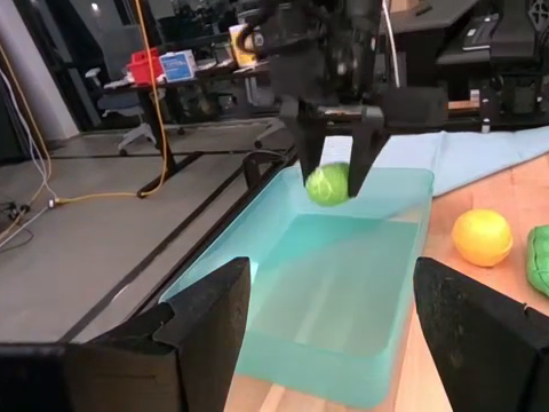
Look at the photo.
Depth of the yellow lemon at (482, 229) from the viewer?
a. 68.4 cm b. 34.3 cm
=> b.
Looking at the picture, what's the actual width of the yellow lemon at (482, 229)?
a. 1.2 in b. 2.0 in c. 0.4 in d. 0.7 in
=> b.
